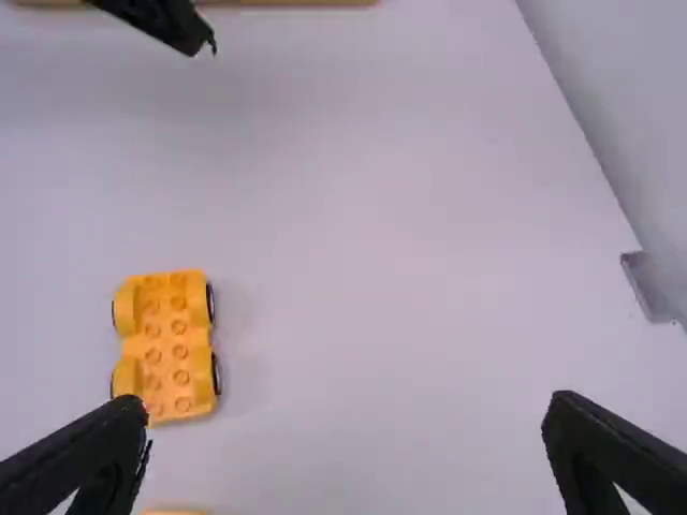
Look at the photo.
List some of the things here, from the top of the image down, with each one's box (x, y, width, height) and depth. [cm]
1. metal bracket: [620, 251, 56, 73], 37.5 cm
2. yellow toy car base: [111, 270, 110, 155], 26.5 cm

